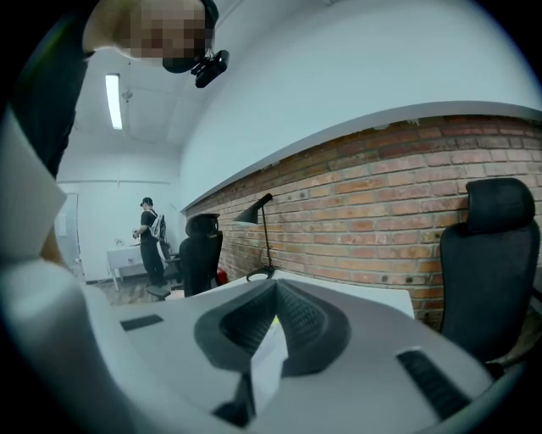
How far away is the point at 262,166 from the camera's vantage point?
2.621ft

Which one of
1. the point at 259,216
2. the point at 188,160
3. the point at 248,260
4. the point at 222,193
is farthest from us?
the point at 188,160

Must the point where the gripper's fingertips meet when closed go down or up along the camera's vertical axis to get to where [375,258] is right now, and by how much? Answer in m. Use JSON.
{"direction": "down", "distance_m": 0.132}

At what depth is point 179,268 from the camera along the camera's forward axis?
1433mm

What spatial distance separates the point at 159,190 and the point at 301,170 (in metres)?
3.347

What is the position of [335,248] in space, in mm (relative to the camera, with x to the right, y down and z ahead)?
(297, 159, 570)

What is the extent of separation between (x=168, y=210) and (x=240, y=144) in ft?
9.317

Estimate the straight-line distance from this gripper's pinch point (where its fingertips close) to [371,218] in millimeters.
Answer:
549

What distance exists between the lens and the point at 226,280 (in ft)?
4.421

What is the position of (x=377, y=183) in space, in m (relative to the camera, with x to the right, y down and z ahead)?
(0.429, -0.135, 0.437)

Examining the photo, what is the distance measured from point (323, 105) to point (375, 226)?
562 mm

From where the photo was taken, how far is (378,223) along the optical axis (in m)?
0.443

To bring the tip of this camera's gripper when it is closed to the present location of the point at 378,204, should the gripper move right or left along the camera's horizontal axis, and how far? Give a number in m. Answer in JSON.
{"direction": "right", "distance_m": 0.440}

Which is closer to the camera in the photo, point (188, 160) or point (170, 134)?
point (188, 160)

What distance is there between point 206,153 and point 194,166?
20.99 inches

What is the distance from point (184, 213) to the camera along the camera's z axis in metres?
2.726

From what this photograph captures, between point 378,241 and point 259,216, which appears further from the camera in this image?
point 259,216

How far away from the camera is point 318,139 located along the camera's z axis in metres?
0.514

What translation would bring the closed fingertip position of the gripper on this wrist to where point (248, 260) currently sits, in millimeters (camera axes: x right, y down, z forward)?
(-212, 330, 935)

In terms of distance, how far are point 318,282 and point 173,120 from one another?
3.388m

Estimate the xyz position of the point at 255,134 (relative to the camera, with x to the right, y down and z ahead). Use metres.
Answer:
(-0.119, -0.513, 0.718)

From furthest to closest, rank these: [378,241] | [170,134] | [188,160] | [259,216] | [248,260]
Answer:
[170,134] → [188,160] → [248,260] → [259,216] → [378,241]

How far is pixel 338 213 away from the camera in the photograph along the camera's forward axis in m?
0.559

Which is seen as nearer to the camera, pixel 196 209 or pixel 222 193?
pixel 222 193

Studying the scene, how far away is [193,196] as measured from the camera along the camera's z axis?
66.44 inches

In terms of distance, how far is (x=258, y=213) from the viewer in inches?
35.50

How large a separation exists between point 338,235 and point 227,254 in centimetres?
114.5
